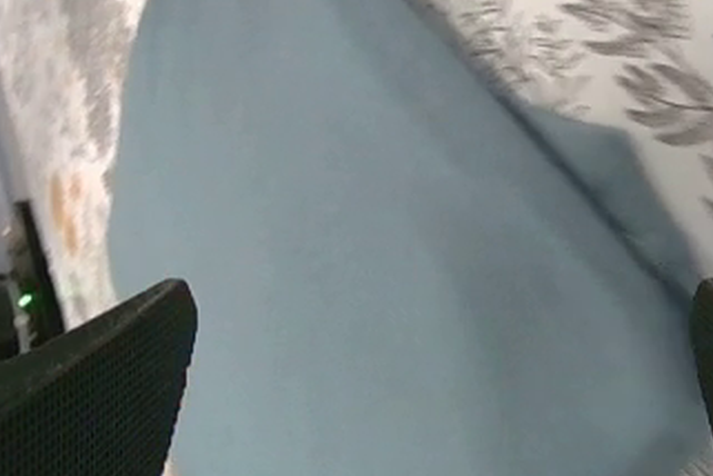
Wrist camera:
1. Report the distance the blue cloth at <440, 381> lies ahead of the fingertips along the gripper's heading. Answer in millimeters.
Approx. 17 mm.
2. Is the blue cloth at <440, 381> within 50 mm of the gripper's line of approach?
No.
